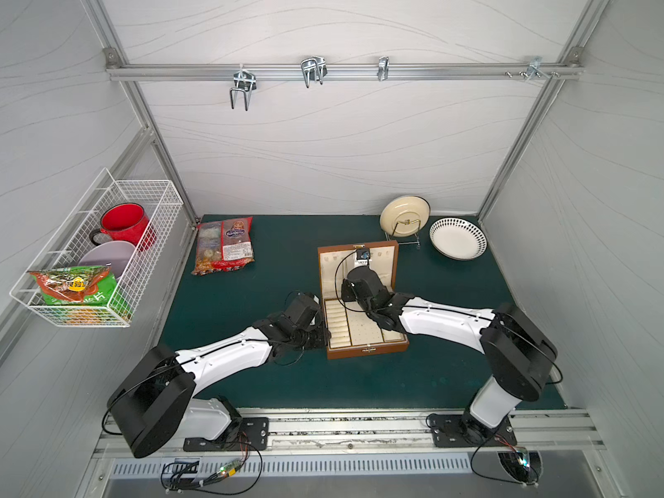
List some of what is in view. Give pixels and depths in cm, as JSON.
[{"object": "red enamel mug", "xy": [129, 222], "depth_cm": 66.4}, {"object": "green snack bag", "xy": [90, 286], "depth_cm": 54.4}, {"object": "metal hook", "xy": [314, 69], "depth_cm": 78.4}, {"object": "electronics board with wires", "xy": [176, 477], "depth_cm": 69.5}, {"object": "white bowl dotted rim", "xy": [457, 238], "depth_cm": 115.7}, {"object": "metal bracket hook", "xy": [534, 68], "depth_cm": 78.0}]
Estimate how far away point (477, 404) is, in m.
0.622
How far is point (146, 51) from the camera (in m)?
0.804
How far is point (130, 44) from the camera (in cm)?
79.6
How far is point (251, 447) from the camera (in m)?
0.731
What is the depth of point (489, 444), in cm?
73.5
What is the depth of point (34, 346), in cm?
60.2
